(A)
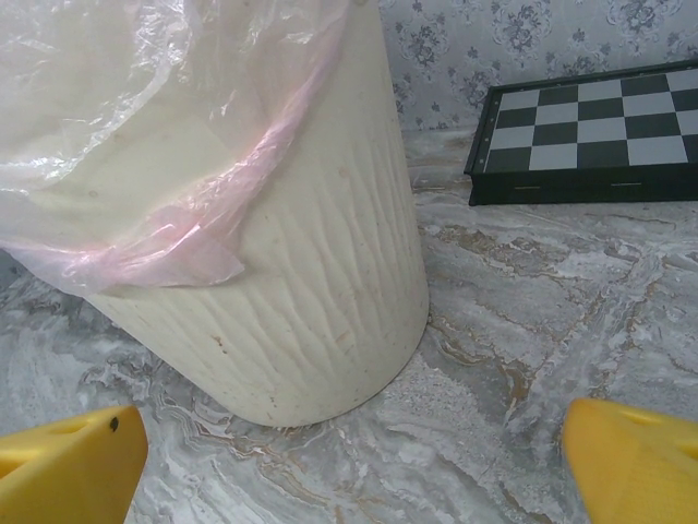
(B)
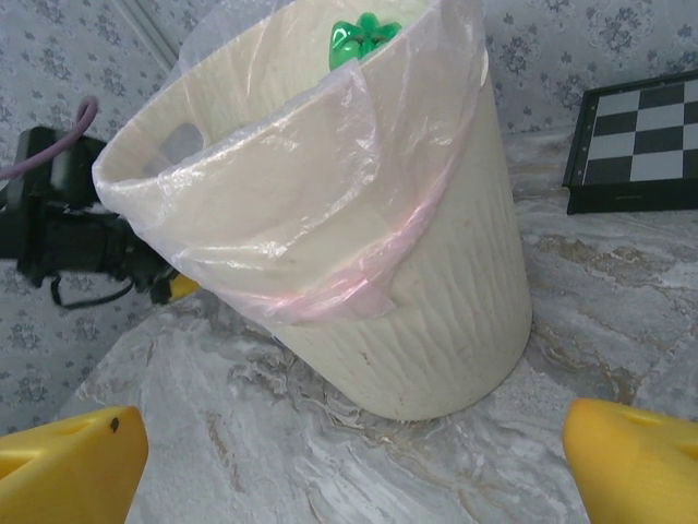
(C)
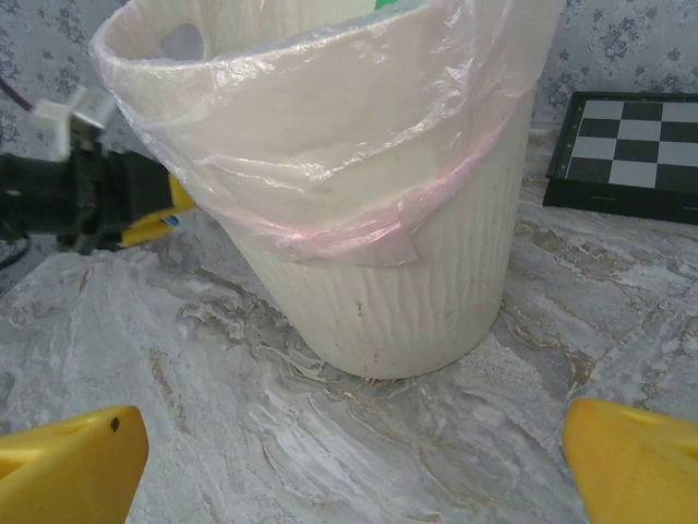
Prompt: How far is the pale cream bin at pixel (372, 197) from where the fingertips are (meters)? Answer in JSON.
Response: {"answer_m": 0.131}

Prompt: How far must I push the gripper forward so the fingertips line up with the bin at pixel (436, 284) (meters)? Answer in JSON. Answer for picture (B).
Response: {"answer_m": 0.157}

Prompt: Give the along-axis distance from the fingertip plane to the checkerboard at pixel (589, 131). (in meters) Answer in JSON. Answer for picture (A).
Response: {"answer_m": 0.349}

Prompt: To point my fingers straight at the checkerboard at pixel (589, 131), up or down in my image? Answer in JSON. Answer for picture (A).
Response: {"answer": "up"}

